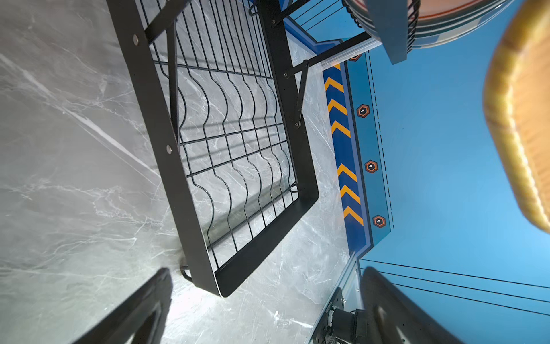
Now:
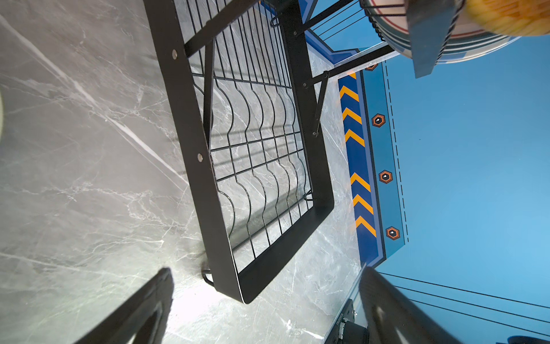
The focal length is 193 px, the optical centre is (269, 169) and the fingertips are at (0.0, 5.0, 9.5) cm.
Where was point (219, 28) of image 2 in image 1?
[177, 10]
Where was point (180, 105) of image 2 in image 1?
[145, 95]
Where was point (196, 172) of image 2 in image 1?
[166, 165]
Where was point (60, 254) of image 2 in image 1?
[15, 257]
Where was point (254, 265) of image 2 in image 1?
[236, 258]
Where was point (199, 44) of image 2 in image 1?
[159, 28]
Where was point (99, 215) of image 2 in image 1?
[59, 214]
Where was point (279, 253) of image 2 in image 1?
[262, 246]
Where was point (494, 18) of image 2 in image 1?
out of view
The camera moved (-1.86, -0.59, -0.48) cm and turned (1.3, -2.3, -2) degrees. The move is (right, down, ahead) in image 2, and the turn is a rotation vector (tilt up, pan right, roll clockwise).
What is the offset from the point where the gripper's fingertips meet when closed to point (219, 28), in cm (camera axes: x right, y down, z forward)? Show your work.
In image 1: (177, 10)
Lens distortion: small
Without the rotation = (177, 10) rotated by (-1.3, 2.3, 2) degrees = (193, 17)
Parallax in x = 193 − 219 = -26 px
Pixels from centre = 193 − 269 = -76 px
Depth = (focal length × move right − pixels from centre × move ahead) / parallax = (193 × (-1.86) − (-76) × (-0.48)) / (-26) = (-358.98 − 36.48) / (-26) = -395.46 / (-26) = 15.2 cm
Right of the camera ≈ -3.9 cm
Down from the camera ≈ -10.4 cm
Offset = (right, down, depth) − fingertips = (-3.9, -10.4, 15.2) − (0.0, 5.0, 9.5) = (-3.9, -15.4, 5.7) cm
Is that point where the fingertips would close? no
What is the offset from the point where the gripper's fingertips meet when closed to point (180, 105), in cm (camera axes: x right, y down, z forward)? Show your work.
In image 1: (145, 95)
Lens distortion: small
Without the rotation = (145, 95) rotated by (-1.3, 2.3, 2) degrees = (159, 98)
Parallax in x = 159 − 180 = -21 px
Pixels from centre = 159 − 269 = -110 px
Depth = (focal length × move right − pixels from centre × move ahead) / parallax = (193 × (-1.86) − (-110) × (-0.48)) / (-21) = (-358.98 − 52.8) / (-21) = -411.78 / (-21) = 19.6 cm
Right of the camera ≈ -9.0 cm
Down from the camera ≈ -6.0 cm
Offset = (right, down, depth) − fingertips = (-9.0, -6.0, 19.6) − (0.0, 5.0, 9.5) = (-9.0, -11.0, 10.1) cm
Is that point where the fingertips would close? no
